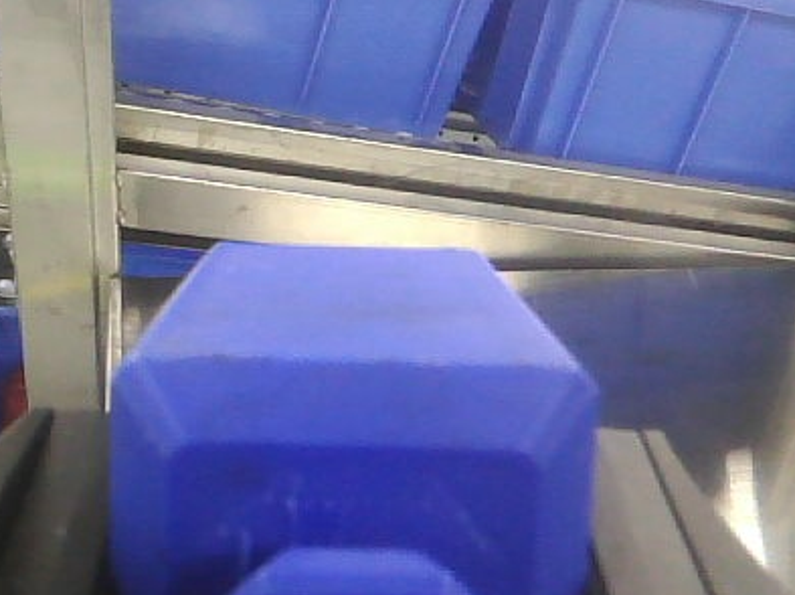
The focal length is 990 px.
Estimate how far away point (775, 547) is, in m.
0.49
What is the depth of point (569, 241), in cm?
72.8
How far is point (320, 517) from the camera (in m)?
0.08
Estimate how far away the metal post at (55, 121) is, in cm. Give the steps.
Physical size ≈ 6.2 cm
Edges: (2, 123), (111, 119)
Size in the image = √((111 − 2)² + (123 − 119)²) = 109 px
Distance from the camera = focal length × physical size / size in the image = 990 × 6.2 / 109 = 56.3 cm
